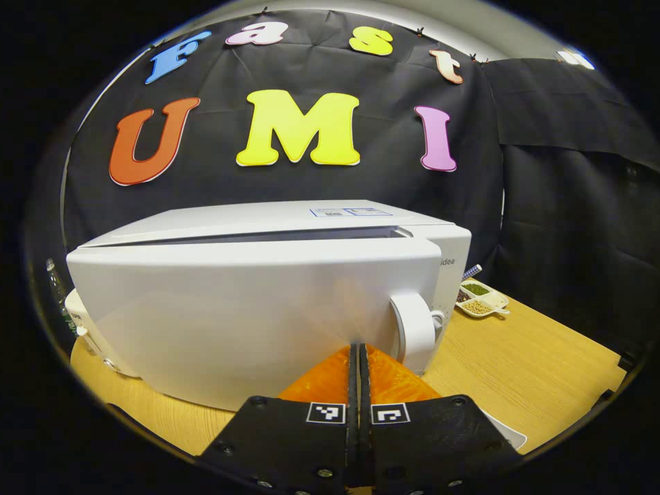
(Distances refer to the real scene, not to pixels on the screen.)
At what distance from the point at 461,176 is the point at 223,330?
0.853 meters

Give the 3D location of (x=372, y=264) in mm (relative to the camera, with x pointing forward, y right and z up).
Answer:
(127, 25, -11)

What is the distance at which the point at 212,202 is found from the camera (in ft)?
1.644

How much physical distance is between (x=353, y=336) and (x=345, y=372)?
0.038 m

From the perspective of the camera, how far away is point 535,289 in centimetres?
59.8

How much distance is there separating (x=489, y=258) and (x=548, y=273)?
30.1 centimetres

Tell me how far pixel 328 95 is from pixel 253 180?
1.204 feet

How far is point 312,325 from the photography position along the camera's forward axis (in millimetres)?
132

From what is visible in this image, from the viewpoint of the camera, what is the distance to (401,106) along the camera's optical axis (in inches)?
22.34

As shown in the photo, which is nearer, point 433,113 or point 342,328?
point 342,328

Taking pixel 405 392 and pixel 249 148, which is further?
pixel 249 148

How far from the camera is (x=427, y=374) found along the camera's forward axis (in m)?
0.246

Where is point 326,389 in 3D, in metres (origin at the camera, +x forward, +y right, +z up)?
(0.087, -0.005, -0.078)

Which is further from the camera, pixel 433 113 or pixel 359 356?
pixel 433 113

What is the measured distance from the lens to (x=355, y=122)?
55.5 centimetres

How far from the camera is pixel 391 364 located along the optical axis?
10.5 cm

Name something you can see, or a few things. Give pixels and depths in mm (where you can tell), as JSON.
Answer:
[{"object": "microwave", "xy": [269, 227]}, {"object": "table", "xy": [531, 364], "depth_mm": 203}, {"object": "handle", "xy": [410, 330], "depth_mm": 119}]

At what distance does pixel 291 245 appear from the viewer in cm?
13.1
